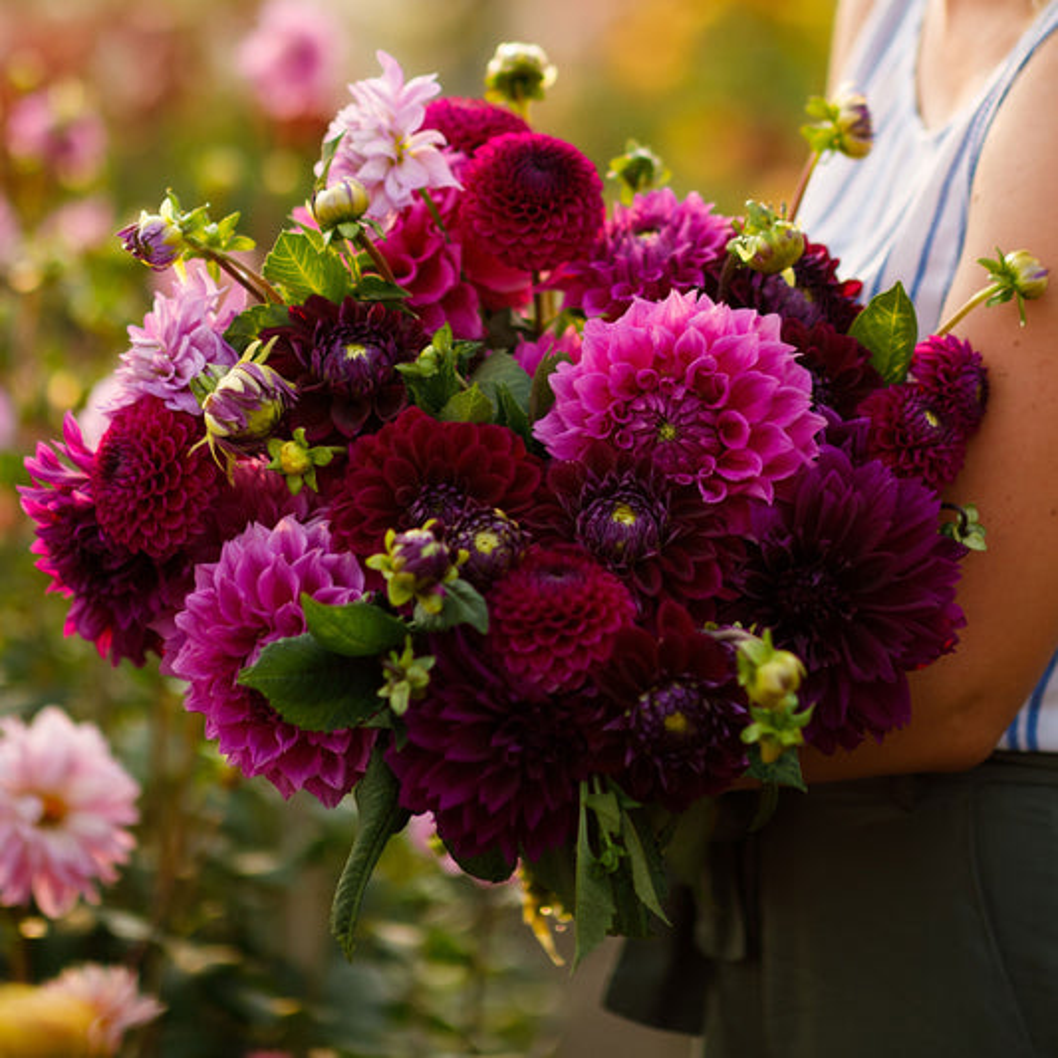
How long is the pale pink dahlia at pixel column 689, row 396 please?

11.6 cm

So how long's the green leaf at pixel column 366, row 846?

9.0 cm

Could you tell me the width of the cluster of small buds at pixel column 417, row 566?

3.5 cm

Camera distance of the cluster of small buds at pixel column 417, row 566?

69.6 cm

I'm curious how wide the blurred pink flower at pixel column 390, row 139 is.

5.3 cm

